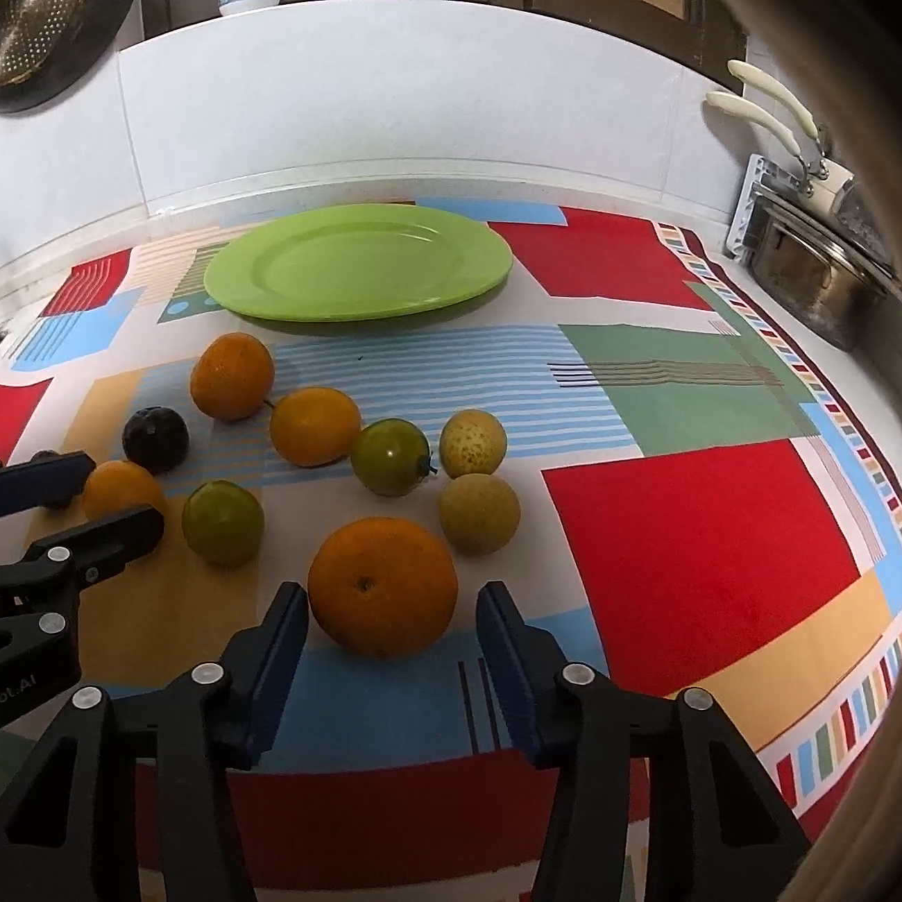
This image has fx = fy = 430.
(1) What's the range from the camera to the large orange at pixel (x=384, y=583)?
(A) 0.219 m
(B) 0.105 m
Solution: (B)
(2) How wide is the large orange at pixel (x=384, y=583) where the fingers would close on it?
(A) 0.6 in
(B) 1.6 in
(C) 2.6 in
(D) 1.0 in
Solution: (B)
